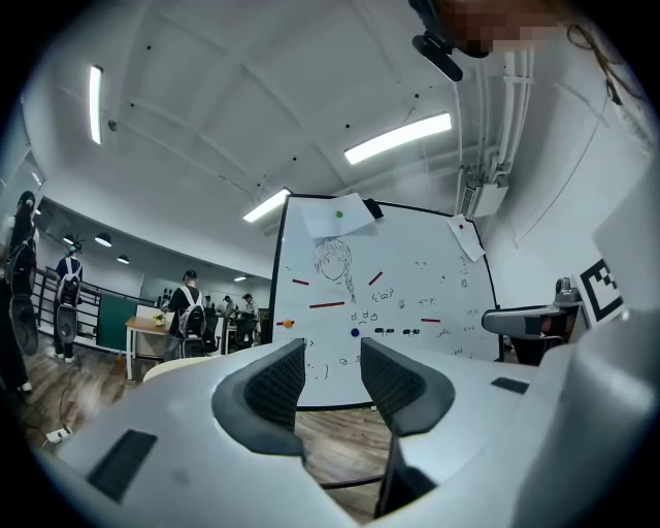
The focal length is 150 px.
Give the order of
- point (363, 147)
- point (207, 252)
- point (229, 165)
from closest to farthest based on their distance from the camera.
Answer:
point (363, 147) → point (229, 165) → point (207, 252)

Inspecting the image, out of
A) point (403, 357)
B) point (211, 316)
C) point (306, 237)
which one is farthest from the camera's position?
point (211, 316)

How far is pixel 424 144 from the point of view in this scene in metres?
1.915

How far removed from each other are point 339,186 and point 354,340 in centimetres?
308.6

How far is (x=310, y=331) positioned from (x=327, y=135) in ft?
8.947

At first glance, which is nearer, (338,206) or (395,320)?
(395,320)

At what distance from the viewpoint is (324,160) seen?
97.61 inches

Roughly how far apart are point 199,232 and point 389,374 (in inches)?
170.60

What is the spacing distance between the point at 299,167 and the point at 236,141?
1.217 m

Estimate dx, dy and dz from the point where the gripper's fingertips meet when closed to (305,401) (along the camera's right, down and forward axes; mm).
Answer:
(-101, 424, 318)

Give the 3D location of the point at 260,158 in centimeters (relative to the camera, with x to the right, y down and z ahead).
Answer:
(-130.8, -190.9, 235.4)

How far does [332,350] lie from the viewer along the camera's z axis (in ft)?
1.658

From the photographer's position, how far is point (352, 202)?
0.724 metres

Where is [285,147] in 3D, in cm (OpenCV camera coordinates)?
(-80.9, -197.2, 223.2)

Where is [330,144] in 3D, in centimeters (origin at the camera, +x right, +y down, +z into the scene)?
(-3.6, -195.0, 219.1)

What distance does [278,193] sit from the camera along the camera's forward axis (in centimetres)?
219.1

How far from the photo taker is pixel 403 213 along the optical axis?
0.756 metres

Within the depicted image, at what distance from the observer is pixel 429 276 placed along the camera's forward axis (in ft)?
2.122

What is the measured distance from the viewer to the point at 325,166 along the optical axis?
2.587 meters

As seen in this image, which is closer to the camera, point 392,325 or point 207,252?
point 392,325

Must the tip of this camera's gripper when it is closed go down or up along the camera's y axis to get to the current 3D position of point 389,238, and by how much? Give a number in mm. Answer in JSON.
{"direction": "up", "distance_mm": 168}

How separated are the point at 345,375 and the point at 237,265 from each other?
415.8cm

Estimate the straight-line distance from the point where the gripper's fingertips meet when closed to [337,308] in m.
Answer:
0.463

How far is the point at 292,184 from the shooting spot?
291.7 centimetres

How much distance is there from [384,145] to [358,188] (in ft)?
4.978

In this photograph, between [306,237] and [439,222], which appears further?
[439,222]

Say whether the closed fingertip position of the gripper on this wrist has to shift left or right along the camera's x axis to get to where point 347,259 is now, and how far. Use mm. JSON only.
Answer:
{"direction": "right", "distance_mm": 50}
